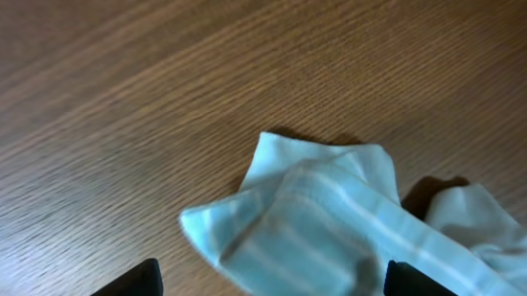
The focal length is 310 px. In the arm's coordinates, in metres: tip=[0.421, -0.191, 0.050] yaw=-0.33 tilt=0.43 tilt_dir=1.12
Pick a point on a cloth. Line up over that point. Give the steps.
Cloth: pixel (304, 237)
Spot straight below the gripper: (278, 260)
Gap right in the image ~ 0.009 m
Gap up in the image ~ 0.007 m
Image right, in the arm's axes = (cos(yaw), sin(yaw)) = (cos(-0.33), sin(-0.33)) = (0.946, -0.324)
Image up, in the arm's axes = (-sin(yaw), cos(yaw)) = (0.324, 0.946)
Move = gap right * image right + gap up * image up = 0.009 * (0.946, -0.324) + 0.007 * (0.324, 0.946) = (0.011, 0.004) m
Goal = tip + move = (0.421, -0.191) + (0.011, 0.004) = (0.432, -0.187) m
Length of the move = sqrt(0.011**2 + 0.004**2) = 0.012 m
Lined up to begin with (within 0.02 m)? 0.012 < 0.02, so yes
